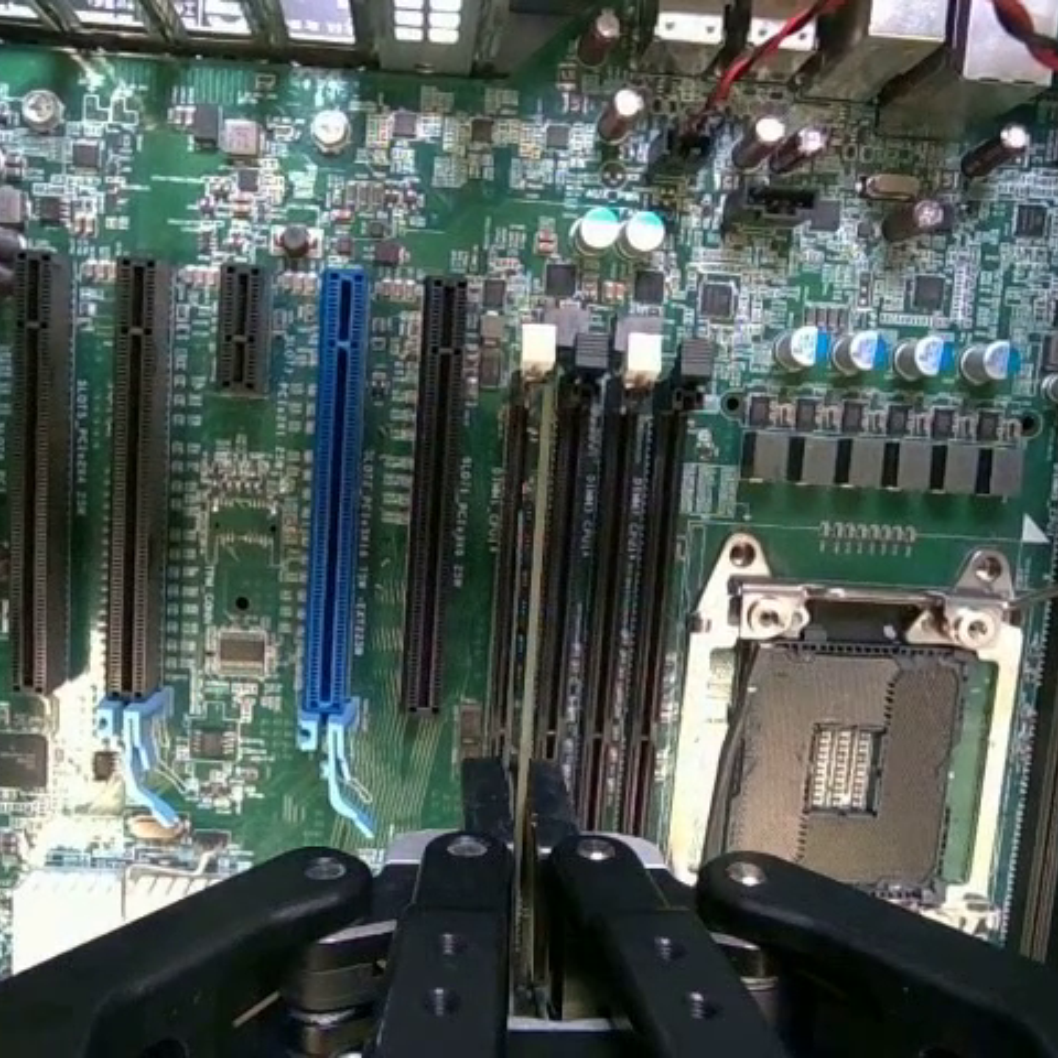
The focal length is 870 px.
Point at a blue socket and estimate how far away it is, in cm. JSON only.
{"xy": [333, 488], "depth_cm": 17.5}
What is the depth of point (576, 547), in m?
0.184
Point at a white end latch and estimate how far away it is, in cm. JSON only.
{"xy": [543, 344], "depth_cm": 16.5}
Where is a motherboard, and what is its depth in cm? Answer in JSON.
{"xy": [236, 554], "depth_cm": 18.5}
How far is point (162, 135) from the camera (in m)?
0.175
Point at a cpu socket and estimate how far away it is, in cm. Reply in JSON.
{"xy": [854, 741], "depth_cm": 19.2}
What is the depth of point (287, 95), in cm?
17.5
